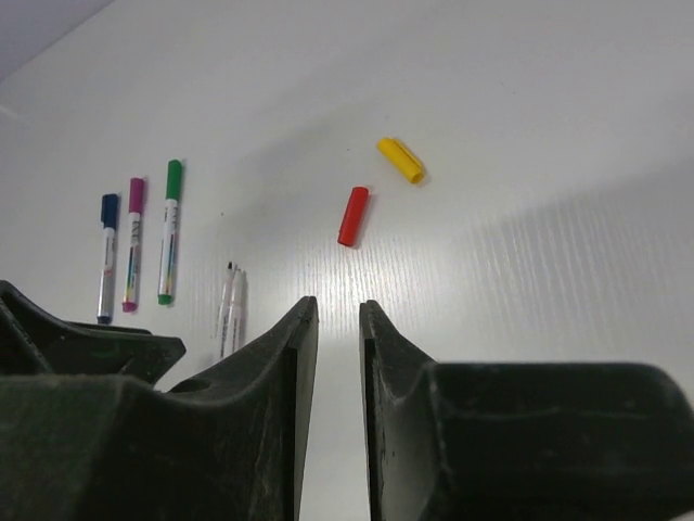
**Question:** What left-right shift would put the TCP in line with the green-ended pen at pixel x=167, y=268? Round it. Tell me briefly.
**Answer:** Roughly 16 cm to the left.

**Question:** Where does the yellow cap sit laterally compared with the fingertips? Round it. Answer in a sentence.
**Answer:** My estimate is 3 cm to the right.

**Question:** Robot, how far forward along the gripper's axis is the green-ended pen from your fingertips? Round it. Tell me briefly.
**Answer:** About 15 cm along the axis.

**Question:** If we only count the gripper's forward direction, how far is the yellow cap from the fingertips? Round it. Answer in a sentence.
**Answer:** That'd be 16 cm.

